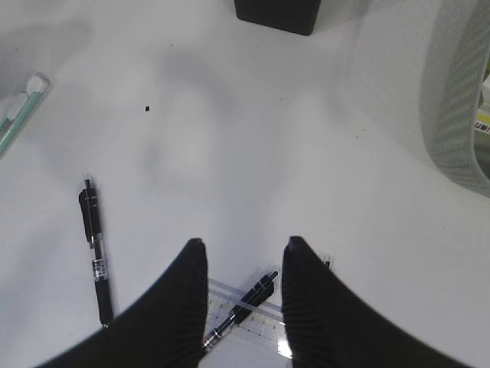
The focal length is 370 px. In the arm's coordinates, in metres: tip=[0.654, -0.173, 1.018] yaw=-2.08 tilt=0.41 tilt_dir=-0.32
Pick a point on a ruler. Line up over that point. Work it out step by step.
Ruler: at (245, 316)
Going straight down, the gripper lands at: (257, 189)
Offset right in the image ≈ -0.012 m
Offset up in the image ≈ -0.111 m
Image right, in the arm's axes = (cos(yaw), sin(yaw)) = (cos(-2.08), sin(-2.08)) = (-0.487, -0.873)
Image up, in the arm's axes = (-sin(yaw), cos(yaw)) = (0.873, -0.487)
Move = offset right × image right + offset up × image up = -0.012 × (-0.487, -0.873) + (-0.111) × (0.873, -0.487) = (-0.091, 0.065) m
New position = tip + move = (0.654, -0.173) + (-0.091, 0.065) = (0.563, -0.108) m
Distance to move = √((-0.091)² + 0.065²) = 0.112 m
Already lined up (within 0.02 m)? 0.112 ≥ 0.02, so no
